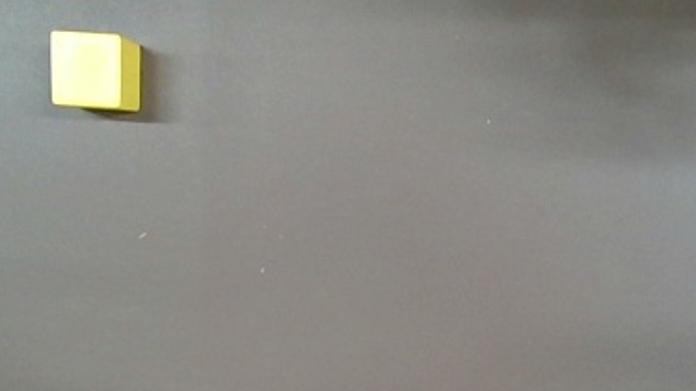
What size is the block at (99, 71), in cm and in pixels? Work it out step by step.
True span ≈ 6.3 cm
Edges: (51, 70), (140, 73)
Span in pixels = sqrt((140 - 51)^2 + (73 - 70)^2) = 89 px
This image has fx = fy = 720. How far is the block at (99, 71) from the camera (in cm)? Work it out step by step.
Depth = focal length * true span / span in pixels = 720 * 6.3 / 89 = 51.0 cm
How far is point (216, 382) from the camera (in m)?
0.59
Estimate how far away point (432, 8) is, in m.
0.53
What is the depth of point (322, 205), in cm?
56.3
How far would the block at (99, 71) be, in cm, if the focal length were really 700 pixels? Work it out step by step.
Depth = focal length * true span / span in pixels = 700 * 6.3 / 89 = 49.6 cm
